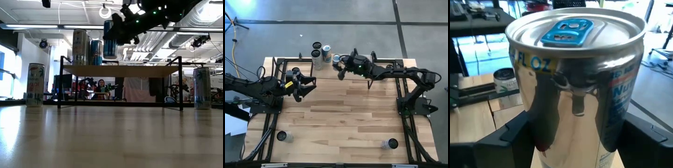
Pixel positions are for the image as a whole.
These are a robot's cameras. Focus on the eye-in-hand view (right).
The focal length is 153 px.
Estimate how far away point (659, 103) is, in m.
1.893
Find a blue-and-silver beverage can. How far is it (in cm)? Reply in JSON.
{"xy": [573, 81], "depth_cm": 5.4}
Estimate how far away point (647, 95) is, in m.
2.028
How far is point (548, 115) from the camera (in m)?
0.065
